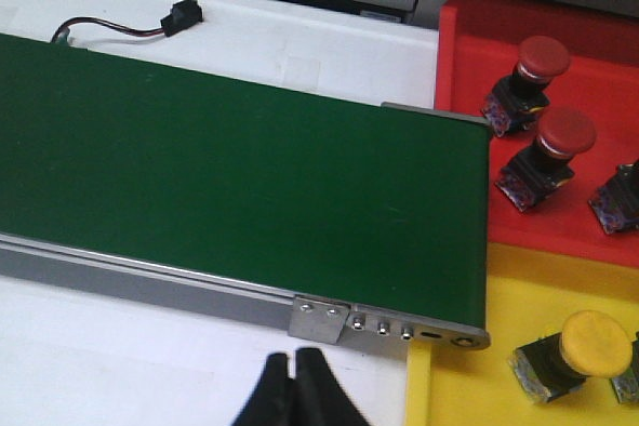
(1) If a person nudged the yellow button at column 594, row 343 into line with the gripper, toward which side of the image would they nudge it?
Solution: left
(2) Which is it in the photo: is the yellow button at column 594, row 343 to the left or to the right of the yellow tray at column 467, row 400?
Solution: right
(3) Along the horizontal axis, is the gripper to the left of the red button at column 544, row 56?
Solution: Yes.
